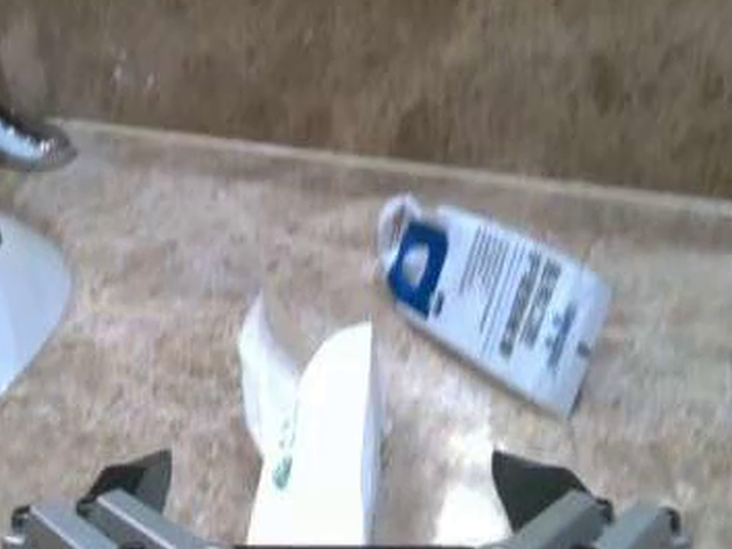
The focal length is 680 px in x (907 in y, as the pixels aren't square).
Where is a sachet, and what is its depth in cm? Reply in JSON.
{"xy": [500, 297], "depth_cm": 32.1}
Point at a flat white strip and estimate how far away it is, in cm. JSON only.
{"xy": [316, 427], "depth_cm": 25.5}
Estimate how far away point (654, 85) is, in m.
0.410
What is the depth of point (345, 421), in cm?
25.3
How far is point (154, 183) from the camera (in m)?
0.532
